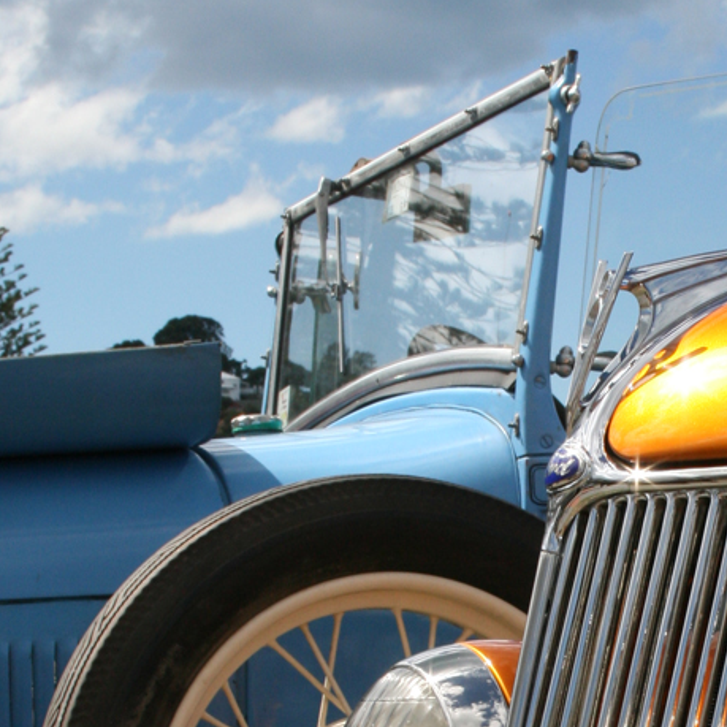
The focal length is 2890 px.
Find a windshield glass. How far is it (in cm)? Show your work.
Position in the image: (414, 260)
Endpoints: (277, 387), (544, 116)
Size in the image = √((544 - 277)² + (387 - 116)²) = 380 px
True size ≈ 51.7 cm
Distance from the camera = focal length × true size / size in the image = 2890 × 51.7 / 380 = 393.2 cm
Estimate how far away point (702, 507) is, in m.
1.773
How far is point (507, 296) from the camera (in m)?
3.774
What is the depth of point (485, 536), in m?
3.165
